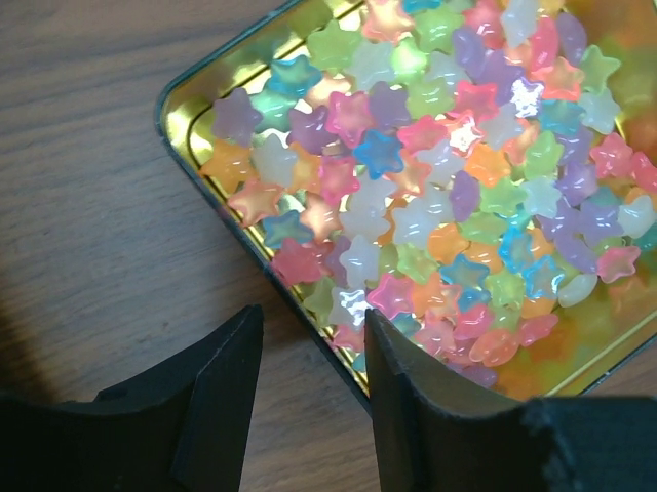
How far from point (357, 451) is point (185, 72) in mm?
189

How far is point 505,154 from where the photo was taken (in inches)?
6.79

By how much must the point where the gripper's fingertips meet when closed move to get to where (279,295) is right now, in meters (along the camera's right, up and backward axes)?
(-0.016, 0.004, -0.030)

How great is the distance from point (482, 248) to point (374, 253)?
5.0 cm

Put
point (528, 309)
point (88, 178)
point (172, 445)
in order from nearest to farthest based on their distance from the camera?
point (172, 445)
point (88, 178)
point (528, 309)

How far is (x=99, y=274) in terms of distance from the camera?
165mm

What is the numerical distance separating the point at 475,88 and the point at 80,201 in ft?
0.55

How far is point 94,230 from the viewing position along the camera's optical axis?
162mm

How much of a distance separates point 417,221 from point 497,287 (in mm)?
50

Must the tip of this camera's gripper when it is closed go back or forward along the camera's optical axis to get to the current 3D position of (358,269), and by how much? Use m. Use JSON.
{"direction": "forward", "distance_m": 0.020}

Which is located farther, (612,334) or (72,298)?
(612,334)

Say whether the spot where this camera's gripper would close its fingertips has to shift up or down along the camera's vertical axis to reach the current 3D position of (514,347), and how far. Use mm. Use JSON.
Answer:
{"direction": "down", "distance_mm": 21}

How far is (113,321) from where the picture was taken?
0.17 metres

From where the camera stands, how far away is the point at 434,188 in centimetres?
16.9

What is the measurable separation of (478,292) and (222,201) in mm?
118

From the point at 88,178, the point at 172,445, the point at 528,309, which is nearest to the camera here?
the point at 172,445

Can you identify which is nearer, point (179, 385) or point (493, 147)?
point (179, 385)

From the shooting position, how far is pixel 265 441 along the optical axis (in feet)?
0.62

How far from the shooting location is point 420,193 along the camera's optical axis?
16.8 centimetres

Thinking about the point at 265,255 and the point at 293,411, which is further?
the point at 293,411

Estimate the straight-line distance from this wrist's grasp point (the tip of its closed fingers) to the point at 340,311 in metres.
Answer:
0.02

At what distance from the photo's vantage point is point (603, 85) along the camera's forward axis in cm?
17.4

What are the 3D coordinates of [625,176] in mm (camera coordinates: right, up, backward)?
(135, 34, -184)

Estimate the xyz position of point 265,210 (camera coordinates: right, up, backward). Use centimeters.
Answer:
(-2.8, 1.5, -15.9)

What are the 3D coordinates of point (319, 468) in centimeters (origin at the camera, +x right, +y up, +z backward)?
(-0.8, -10.9, -19.7)

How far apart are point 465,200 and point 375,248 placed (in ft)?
0.15

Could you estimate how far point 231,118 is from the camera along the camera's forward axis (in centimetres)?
15.4
